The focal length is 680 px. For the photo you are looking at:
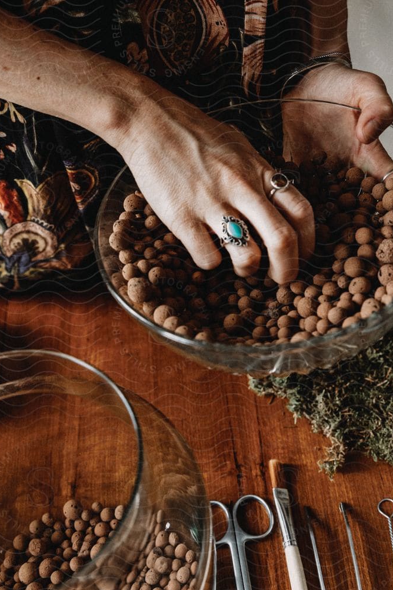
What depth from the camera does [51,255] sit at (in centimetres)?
58

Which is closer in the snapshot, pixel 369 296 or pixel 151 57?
pixel 369 296

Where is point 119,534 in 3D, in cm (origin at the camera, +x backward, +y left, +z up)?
(-33, 4, -11)

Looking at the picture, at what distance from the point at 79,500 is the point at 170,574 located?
89 millimetres

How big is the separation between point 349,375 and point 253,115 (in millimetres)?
191

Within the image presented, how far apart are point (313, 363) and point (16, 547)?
0.68 ft

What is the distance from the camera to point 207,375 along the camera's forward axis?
0.50 metres

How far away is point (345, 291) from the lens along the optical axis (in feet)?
1.26

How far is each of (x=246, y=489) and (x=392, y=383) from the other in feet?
0.41

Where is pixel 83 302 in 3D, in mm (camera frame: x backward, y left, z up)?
(-555, 91, -6)

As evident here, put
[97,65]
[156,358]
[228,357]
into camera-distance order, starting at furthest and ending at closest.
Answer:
[156,358] → [97,65] → [228,357]

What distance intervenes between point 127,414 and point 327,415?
0.14 meters

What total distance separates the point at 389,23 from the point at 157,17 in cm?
38

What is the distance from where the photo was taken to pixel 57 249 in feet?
1.89

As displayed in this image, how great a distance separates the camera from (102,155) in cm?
53

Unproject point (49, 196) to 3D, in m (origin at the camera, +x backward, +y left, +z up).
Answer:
(-0.55, 0.12, 0.08)

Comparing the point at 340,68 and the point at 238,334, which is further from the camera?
the point at 340,68

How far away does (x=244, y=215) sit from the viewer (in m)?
0.38

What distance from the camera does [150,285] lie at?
1.24ft

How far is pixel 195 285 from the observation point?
40 cm

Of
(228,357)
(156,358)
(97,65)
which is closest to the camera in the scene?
(228,357)

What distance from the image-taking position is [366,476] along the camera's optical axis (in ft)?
1.49

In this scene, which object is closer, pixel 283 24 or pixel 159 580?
pixel 159 580
